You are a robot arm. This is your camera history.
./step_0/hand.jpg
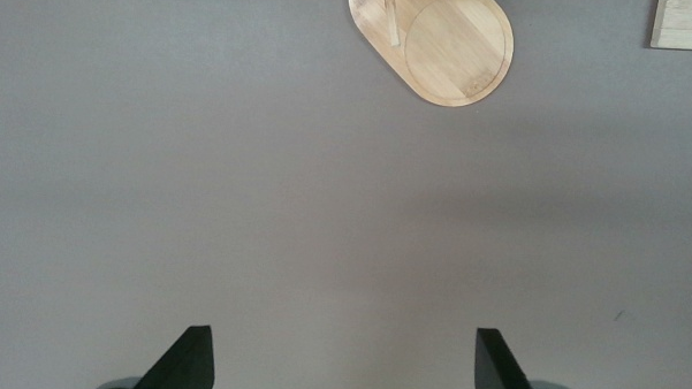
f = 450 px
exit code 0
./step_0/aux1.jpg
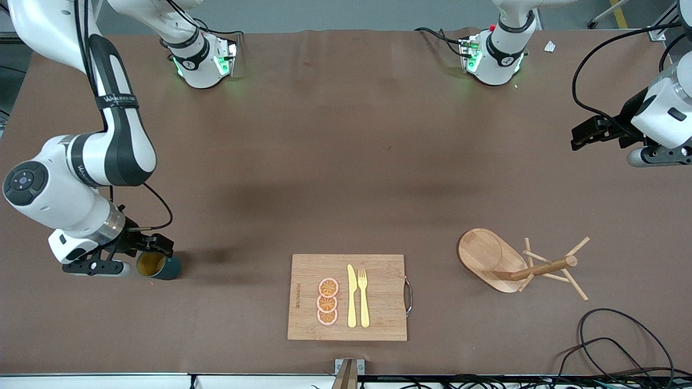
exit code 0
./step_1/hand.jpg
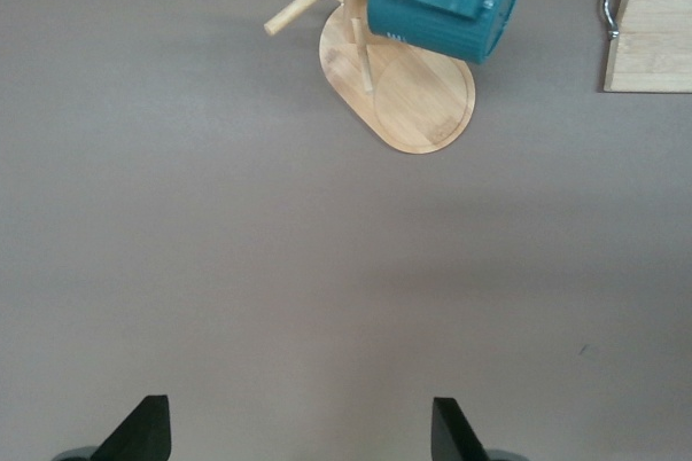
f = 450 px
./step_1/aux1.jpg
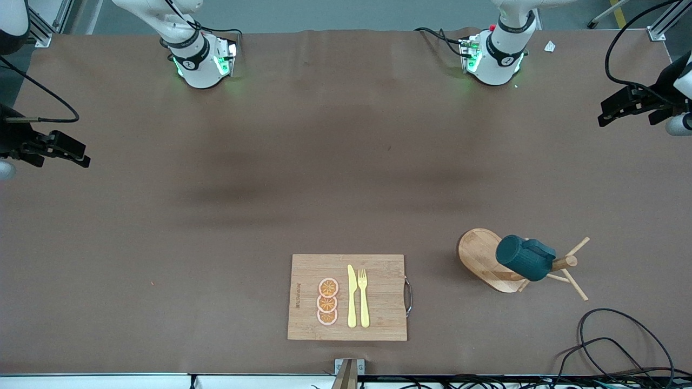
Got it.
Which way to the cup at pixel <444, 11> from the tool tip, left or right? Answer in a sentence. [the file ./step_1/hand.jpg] The cup at pixel <444, 11> is positioned to the gripper's right.
